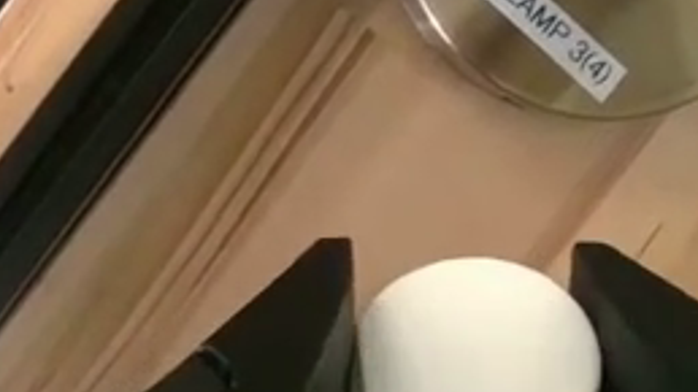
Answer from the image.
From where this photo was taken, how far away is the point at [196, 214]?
~21.0 cm
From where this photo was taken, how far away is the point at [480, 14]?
~17.9 cm
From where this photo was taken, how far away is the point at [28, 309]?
~21.3 cm
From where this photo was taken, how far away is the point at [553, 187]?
~20.8 cm
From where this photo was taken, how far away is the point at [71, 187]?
~19.6 cm
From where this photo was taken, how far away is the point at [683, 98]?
~18.8 cm
